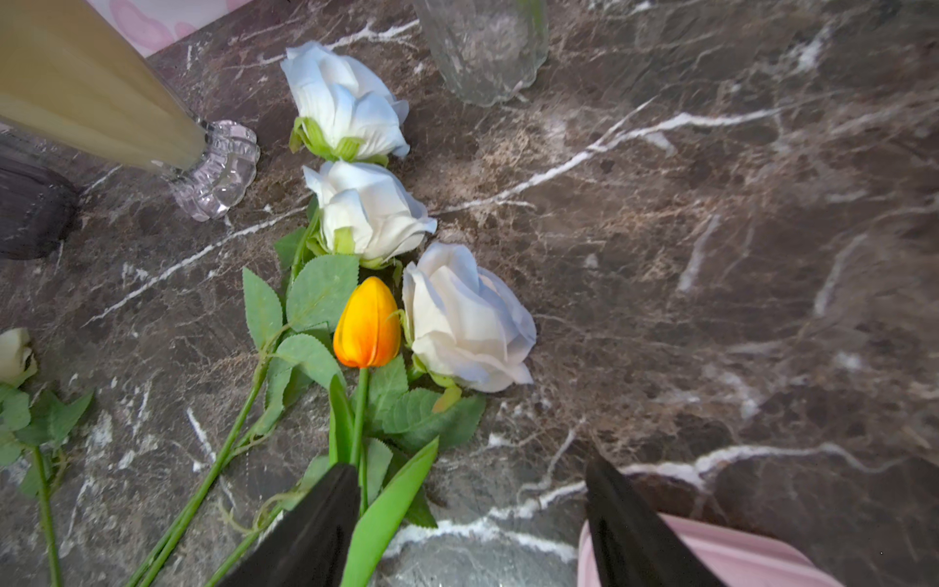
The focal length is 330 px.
<question>Distance between end-effector fingertips and the pink case seen at column 748, row 559?</question>
<answer>10.7 centimeters</answer>
<question>Is the marble seen at column 692, row 196 less than 10 centimeters from the gripper's fingertips?</question>
<answer>no</answer>
<question>How far to the left or right of where the gripper is pointing is the orange tulip bud seen at column 367, row 339?</question>
<answer>left by 5.1 centimeters</answer>
<question>How much approach distance remains between the fingertips and the orange tulip bud seen at column 367, row 339?</question>
<answer>7.7 centimeters</answer>
